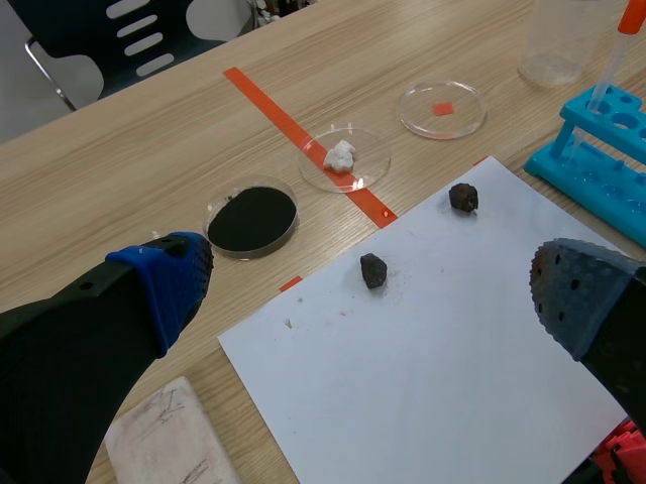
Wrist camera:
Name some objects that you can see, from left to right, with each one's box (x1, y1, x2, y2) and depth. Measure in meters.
- black chair: [9, 0, 225, 111], 0.869 m
- petri dish: [203, 176, 298, 260], 0.367 m
- black powder: [208, 187, 297, 252], 0.367 m
- white paper sheet: [220, 158, 625, 484], 0.286 m
- petri dish: [296, 122, 391, 193], 0.402 m
- white chunk: [324, 140, 355, 172], 0.384 m
- dark brown rock: [360, 253, 388, 289], 0.308 m
- petri dish: [398, 81, 487, 139], 0.429 m
- red plastic object: [433, 102, 454, 116], 0.429 m
- dark brown rock: [449, 184, 478, 213], 0.339 m
- clear plastic cup: [519, 0, 617, 87], 0.397 m
- blue test tube rack: [525, 86, 646, 246], 0.339 m

